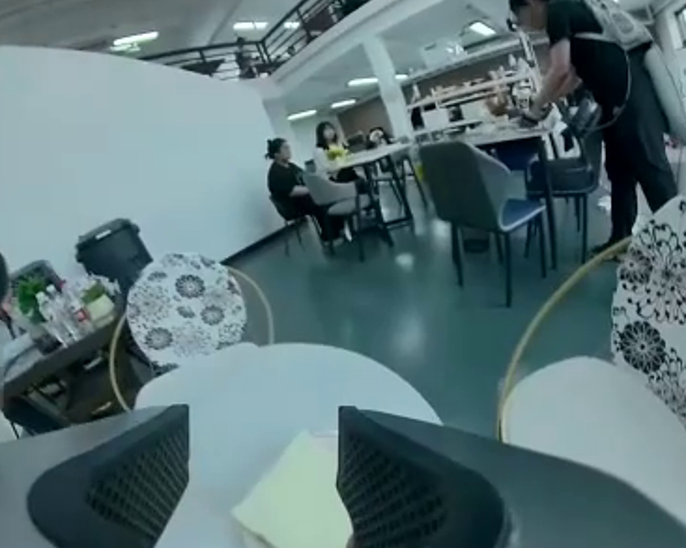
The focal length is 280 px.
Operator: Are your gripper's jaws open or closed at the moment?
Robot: They're open.
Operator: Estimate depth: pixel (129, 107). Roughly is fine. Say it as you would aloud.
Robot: two hundred five centimetres
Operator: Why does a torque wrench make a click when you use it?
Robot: The click tells you that the set tightness has been reached, so you should stop turning.
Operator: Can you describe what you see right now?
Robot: My gripper is over a round white table with a pale yellow piece of paper or cloth on it, in a large room where people sit and stand at other tables.
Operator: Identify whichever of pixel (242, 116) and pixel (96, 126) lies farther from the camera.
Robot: pixel (242, 116)
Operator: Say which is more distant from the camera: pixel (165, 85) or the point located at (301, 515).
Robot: pixel (165, 85)
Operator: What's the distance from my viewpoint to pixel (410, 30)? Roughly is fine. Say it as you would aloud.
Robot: three hundred sixty centimetres
